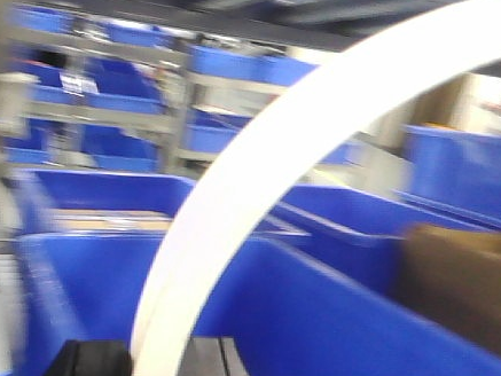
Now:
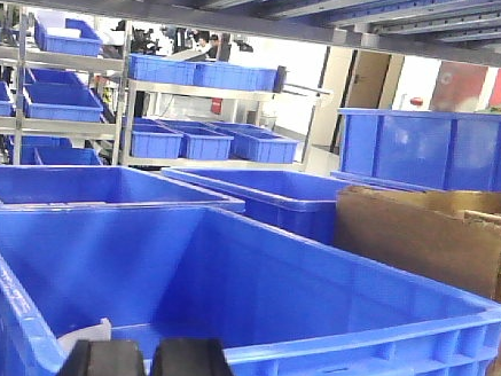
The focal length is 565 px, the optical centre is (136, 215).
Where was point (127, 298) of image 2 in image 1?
hidden
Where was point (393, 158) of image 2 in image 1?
[466, 186]
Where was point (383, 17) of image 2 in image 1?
hidden
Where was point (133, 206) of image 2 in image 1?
hidden
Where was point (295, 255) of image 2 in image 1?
[357, 308]
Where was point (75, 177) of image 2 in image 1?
[130, 185]
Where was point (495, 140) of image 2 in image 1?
out of view
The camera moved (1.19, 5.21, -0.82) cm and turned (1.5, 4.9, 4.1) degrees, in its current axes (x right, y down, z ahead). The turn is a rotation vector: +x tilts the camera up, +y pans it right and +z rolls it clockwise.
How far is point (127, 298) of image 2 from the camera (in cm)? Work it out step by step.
Match in image 1: hidden, so can't triangulate
Depth by eye ≈ 72.7 cm
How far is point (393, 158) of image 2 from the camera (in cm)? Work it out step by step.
Match in image 1: (466, 186)
Lens distortion: small
With the camera's turn undone = (466, 186) rotated by (-1.5, -4.9, -4.1) degrees = (402, 181)
Shift in y = 181 − 158 = 23 px
Pixels from centre = 181 − 215 = -34 px
Depth = (focal length × move down − pixels from centre × move ahead) / shift = (565 × 5.21 − (-34) × (-0.82)) / 23 = (2943.65 − 27.88) / 23 = 2915.77 / 23 = 126.8 cm
